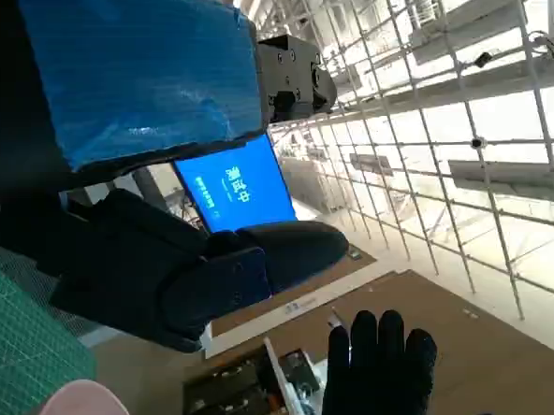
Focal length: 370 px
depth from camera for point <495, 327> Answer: 263.1 cm.
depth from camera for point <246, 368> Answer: 278.4 cm.
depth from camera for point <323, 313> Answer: 328.2 cm.
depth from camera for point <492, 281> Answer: 319.3 cm.
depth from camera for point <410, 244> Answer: 418.8 cm.
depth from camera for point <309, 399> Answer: 261.3 cm.
